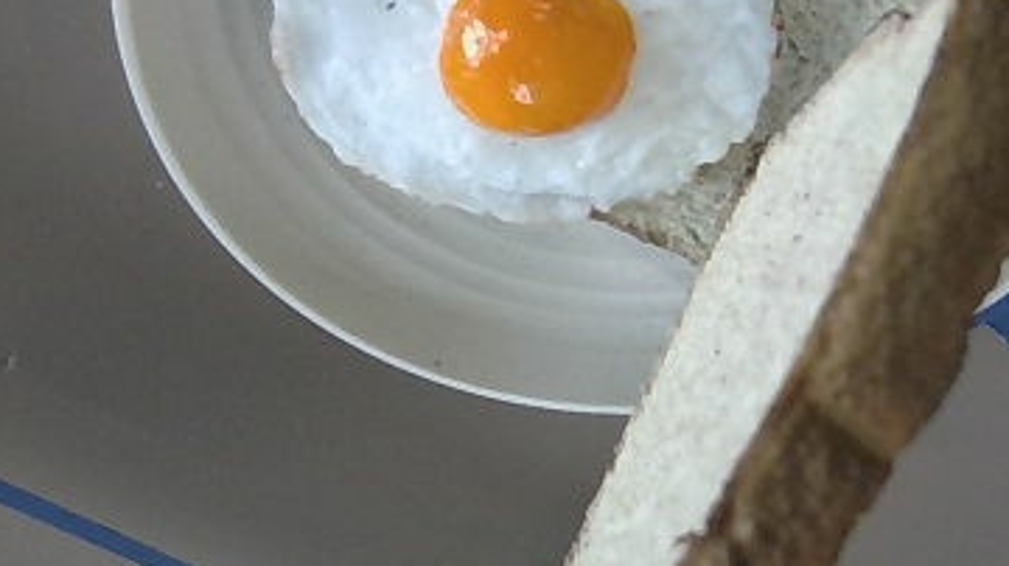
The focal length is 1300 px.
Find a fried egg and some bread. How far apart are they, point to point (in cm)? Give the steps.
Fried egg: at (522, 1), depth: about 22.7 cm
Bread: at (817, 351), depth: about 13.1 cm
Difference across the image: about 6.7 cm
Depth difference = 22.7 - 13.1 = 9.6 cm
Distance = sqrt(difference across the image^2 + depth difference^2) = sqrt(6.7^2 + 9.6^2) = 11.7 cm
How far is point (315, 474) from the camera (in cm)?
36.7
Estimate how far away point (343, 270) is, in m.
0.285
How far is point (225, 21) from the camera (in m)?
0.245
